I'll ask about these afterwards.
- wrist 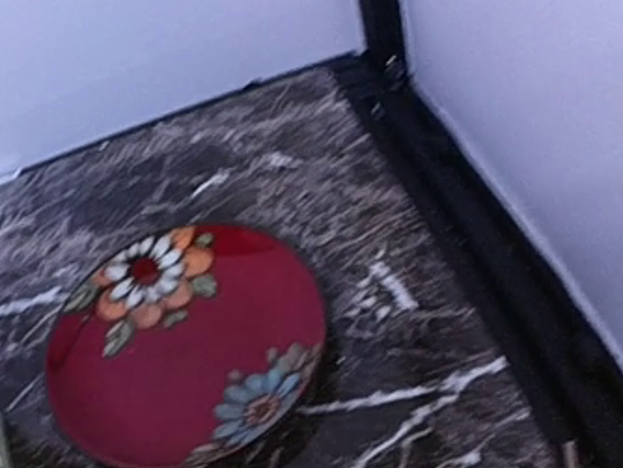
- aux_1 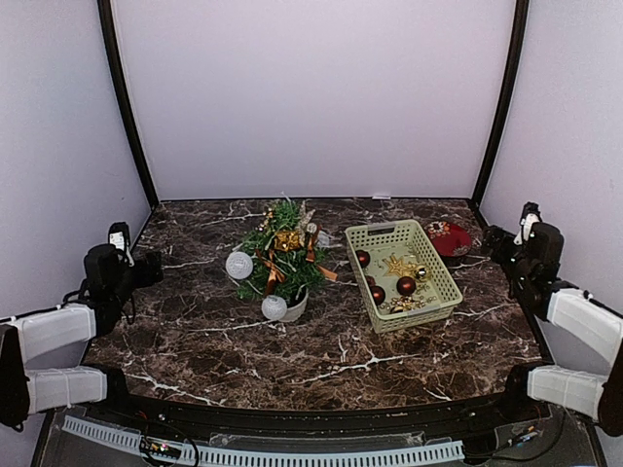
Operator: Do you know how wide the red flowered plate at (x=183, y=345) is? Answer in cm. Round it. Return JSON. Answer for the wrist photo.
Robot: {"value_cm": 16}
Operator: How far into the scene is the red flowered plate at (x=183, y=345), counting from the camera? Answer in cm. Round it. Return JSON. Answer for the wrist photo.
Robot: {"value_cm": 34}
